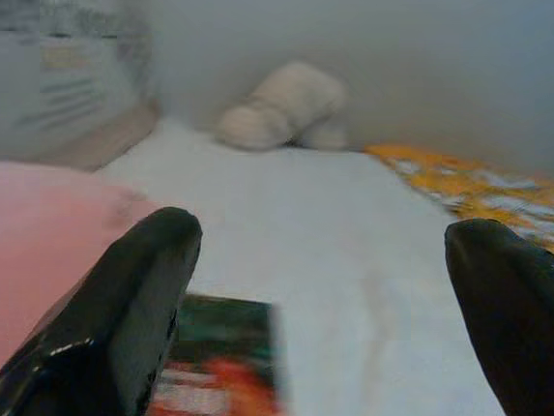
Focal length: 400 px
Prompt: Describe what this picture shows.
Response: A blurry view between two dark gripper fingers shows a white surface with a pink object, a dark green and red flat item, a pale soft-looking object and a yellow-orange patterned item near a plain wall.

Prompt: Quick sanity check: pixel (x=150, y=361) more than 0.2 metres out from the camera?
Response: no

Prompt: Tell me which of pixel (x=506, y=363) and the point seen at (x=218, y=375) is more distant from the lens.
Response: the point seen at (x=218, y=375)

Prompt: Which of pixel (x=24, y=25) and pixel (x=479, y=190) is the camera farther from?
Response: pixel (x=479, y=190)

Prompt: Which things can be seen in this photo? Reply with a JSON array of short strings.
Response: ["two dark gripper fingers", "white surface", "pink object", "dark green and red flat item", "pale soft-looking object", "yellow-orange and white patterned item", "grey-blue wall", "whitish printed package"]

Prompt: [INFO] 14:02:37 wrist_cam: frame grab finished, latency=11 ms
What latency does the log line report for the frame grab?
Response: The log line reports a latency of 11 ms.

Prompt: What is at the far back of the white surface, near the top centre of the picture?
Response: It is a pale, rounded, soft-looking object that resembles a plush toy lying against the wall.

